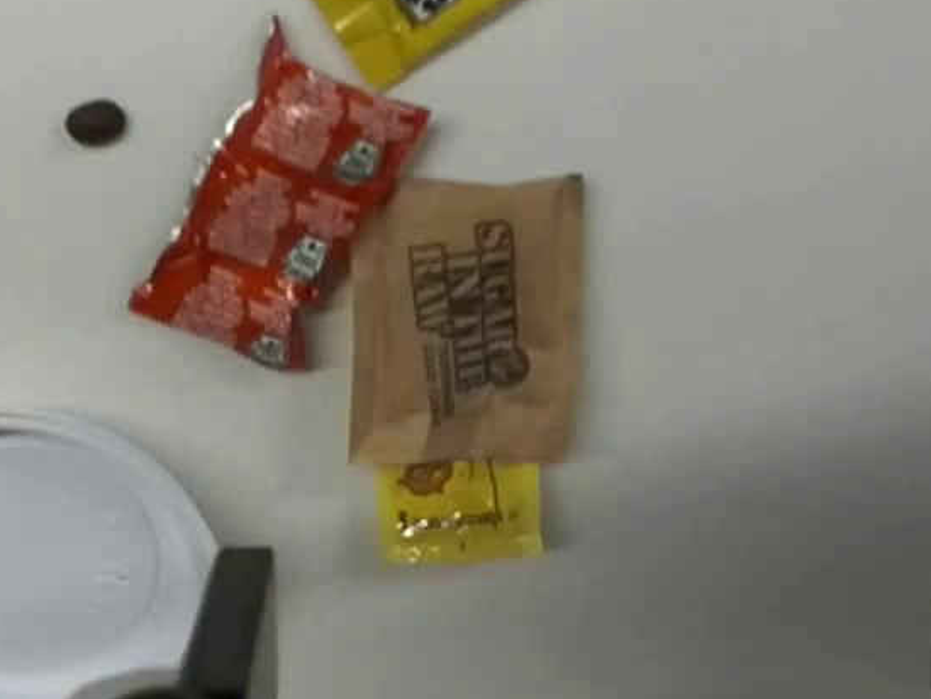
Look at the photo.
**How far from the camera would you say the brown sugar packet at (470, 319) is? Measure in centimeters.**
~25.9 cm.

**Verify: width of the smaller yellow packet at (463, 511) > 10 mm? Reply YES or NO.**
YES.

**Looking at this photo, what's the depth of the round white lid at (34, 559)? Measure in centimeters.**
~28.2 cm.

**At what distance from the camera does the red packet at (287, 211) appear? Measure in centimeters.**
~24.7 cm.

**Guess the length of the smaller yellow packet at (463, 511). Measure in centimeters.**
~3.7 cm.

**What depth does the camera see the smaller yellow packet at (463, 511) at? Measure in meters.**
~0.280 m.

